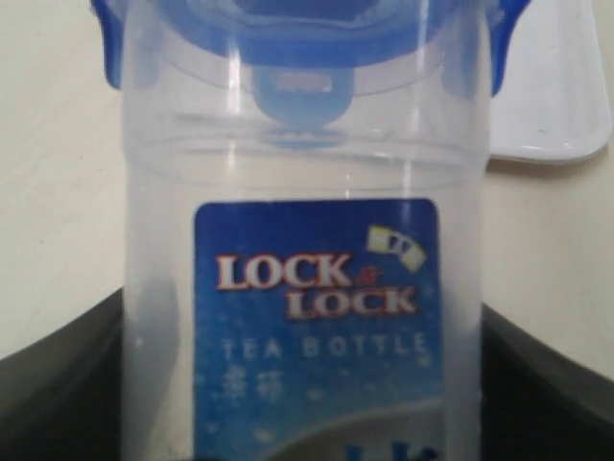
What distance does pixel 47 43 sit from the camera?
352 mm

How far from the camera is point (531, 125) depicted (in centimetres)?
23.6

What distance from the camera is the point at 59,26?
368 mm

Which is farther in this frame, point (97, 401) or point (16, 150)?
point (16, 150)

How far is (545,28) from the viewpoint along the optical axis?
0.936 ft

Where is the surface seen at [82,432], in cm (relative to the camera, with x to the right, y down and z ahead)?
(-3.5, 3.5, 7.5)

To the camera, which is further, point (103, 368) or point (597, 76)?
point (597, 76)

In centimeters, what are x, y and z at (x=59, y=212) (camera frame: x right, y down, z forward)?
(-12.5, 0.2, 24.1)

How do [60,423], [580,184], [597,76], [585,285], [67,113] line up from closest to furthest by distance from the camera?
[60,423] → [585,285] → [580,184] → [597,76] → [67,113]

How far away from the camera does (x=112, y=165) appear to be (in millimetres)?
259

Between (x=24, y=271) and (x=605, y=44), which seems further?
(x=605, y=44)

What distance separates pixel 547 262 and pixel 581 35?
160mm

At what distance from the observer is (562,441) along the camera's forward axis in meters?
0.063

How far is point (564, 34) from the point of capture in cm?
27.8

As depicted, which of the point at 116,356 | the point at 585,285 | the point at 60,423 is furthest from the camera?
the point at 585,285

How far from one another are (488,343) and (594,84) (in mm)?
214

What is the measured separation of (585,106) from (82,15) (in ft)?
1.170

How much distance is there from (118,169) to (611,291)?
9.23 inches

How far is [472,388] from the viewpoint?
95 mm

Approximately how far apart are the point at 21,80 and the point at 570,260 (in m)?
0.345

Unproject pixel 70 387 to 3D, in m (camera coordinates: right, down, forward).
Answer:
(-0.034, 0.026, 0.070)

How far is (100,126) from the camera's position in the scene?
282 millimetres

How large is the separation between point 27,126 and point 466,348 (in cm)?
29.1
